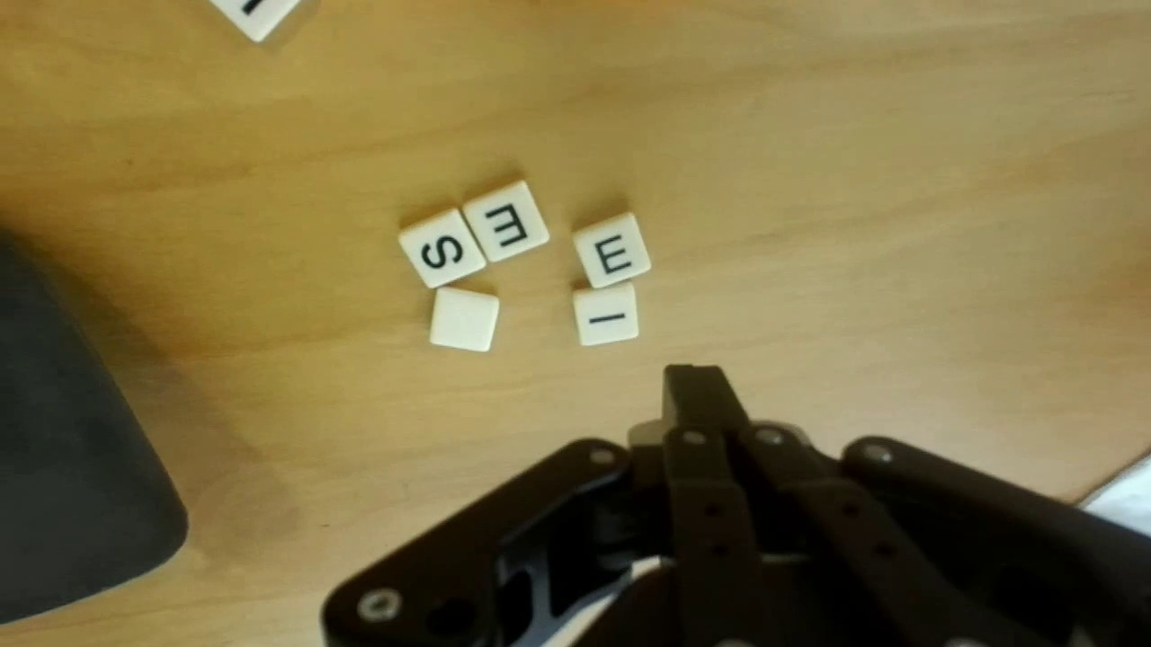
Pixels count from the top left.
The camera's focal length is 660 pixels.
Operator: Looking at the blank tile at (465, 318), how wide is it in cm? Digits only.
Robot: 1.9
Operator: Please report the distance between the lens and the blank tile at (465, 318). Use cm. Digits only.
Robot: 19.7
